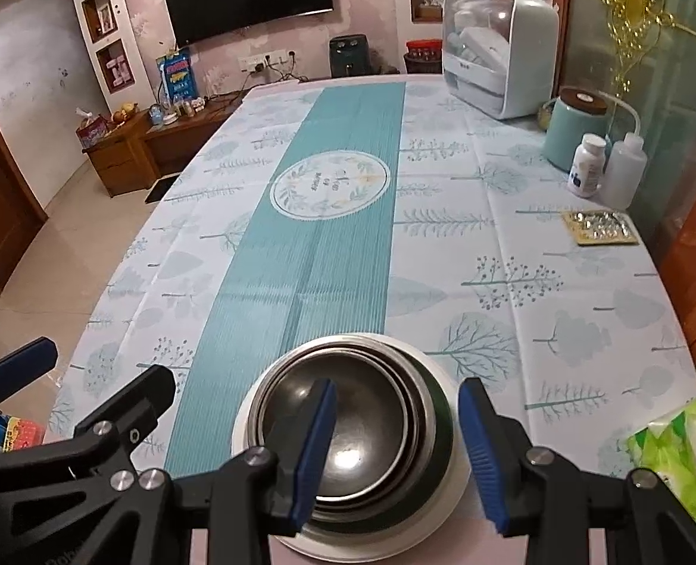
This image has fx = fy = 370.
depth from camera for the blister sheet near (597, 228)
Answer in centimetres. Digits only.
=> 44.1
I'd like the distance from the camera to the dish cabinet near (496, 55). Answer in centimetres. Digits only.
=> 62.1
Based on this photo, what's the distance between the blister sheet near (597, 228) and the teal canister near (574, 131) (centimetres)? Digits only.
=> 18.1
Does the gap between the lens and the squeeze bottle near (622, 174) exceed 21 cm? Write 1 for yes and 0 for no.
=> 1
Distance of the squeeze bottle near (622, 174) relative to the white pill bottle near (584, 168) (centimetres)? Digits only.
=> 6.4
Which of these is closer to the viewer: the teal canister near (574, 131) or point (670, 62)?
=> point (670, 62)
